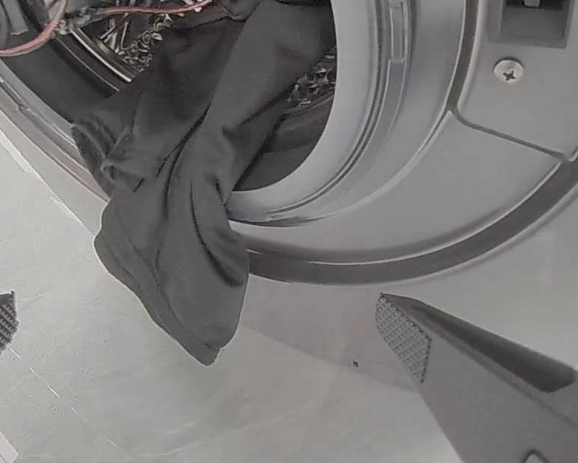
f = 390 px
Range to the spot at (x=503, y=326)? 233 mm
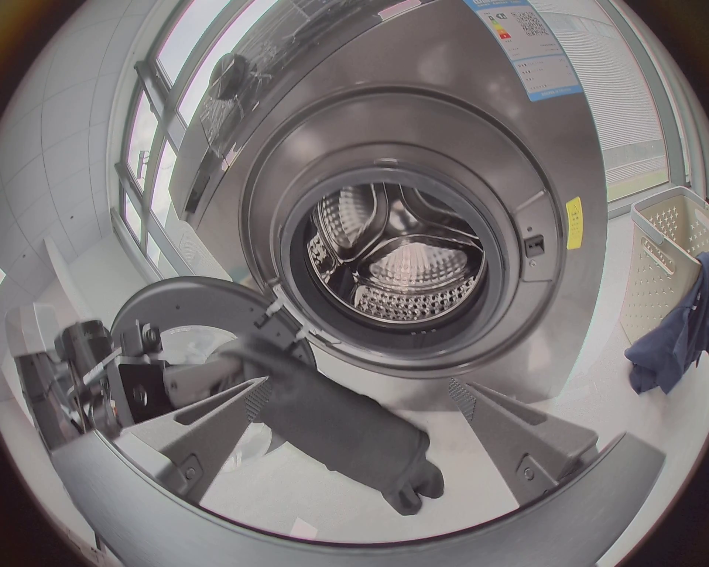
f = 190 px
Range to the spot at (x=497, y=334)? 240 mm
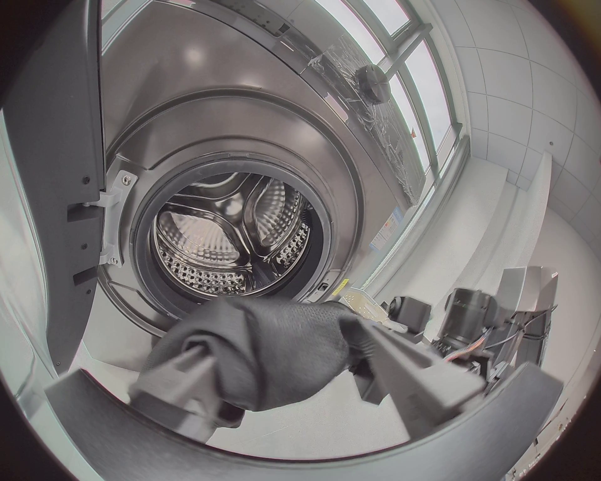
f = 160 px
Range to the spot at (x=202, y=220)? 441 mm
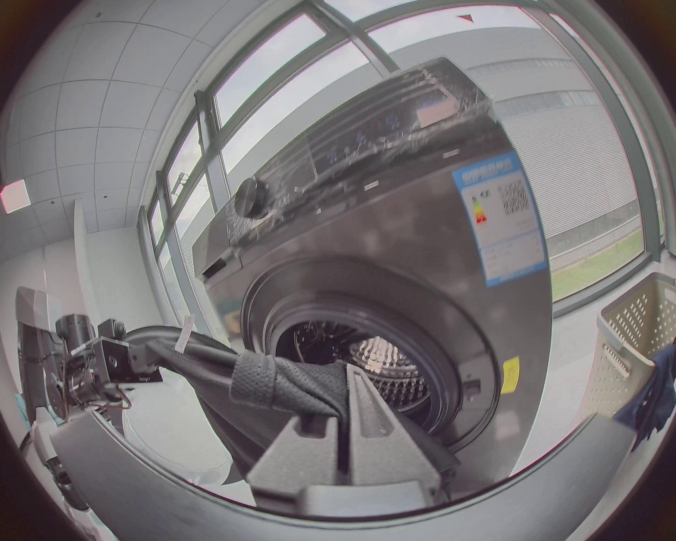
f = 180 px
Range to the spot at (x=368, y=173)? 162 mm
